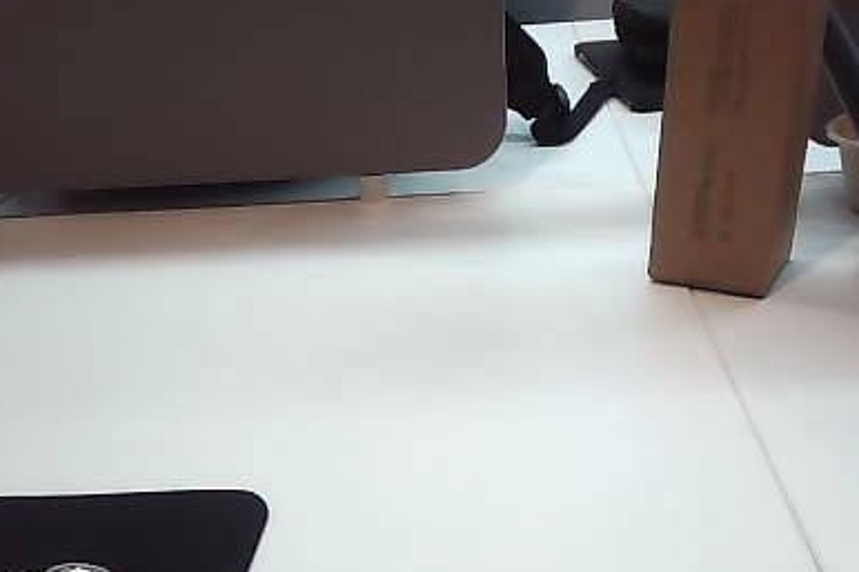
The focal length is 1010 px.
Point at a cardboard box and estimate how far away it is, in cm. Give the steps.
Location: (737, 87)
Endpoints: (669, 80), (817, 94)
Apparent size = √((817 - 669)² + (94 - 80)²) = 149 px
Physical size ≈ 7.4 cm
Distance = focal length · physical size / apparent size = 1010 · 7.4 / 149 = 50.2 cm
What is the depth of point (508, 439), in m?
0.443
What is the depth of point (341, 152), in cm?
73.3
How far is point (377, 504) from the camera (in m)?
0.406
